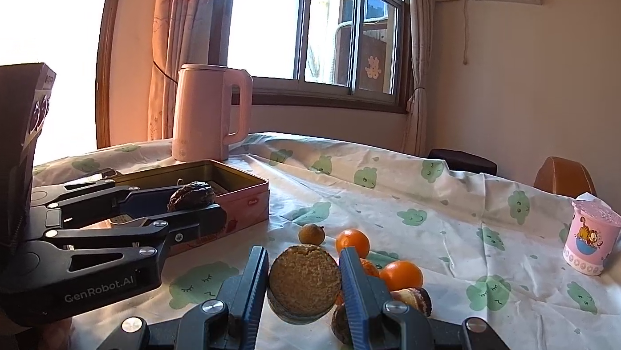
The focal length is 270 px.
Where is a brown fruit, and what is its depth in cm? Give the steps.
Location: (311, 233)
Endpoints: (298, 232), (325, 235)
Size in pixels = sqrt((325 - 298)**2 + (235 - 232)**2) = 27 px
Actual size ~ 2.9 cm
Depth = focal length * actual size / size in pixels = 270 * 2.9 / 27 = 29.0 cm
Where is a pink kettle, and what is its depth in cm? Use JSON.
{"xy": [203, 110], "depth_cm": 54.2}
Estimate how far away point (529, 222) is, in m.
0.327
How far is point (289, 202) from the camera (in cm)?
39.8
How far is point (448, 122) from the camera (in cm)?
230.9
